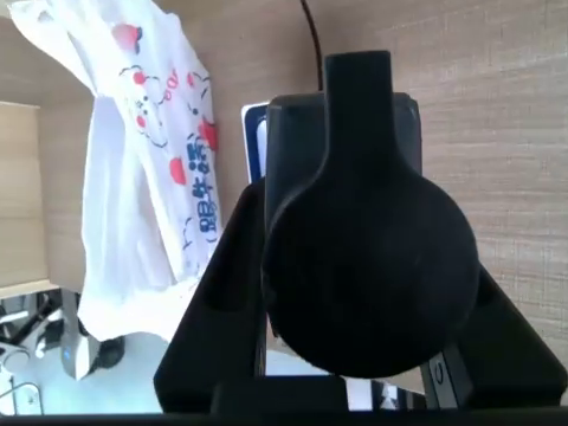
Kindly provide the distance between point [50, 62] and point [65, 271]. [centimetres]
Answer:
Close to 36.9 cm.
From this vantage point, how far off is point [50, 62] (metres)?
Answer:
Roughly 0.682 m from the viewpoint.
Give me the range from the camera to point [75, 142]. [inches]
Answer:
About 25.5 in from the camera.
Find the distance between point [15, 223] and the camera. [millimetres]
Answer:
The camera is 702 mm from point [15, 223].
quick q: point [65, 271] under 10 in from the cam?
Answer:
No.
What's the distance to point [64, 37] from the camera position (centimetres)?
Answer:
Approximately 40.6 cm.
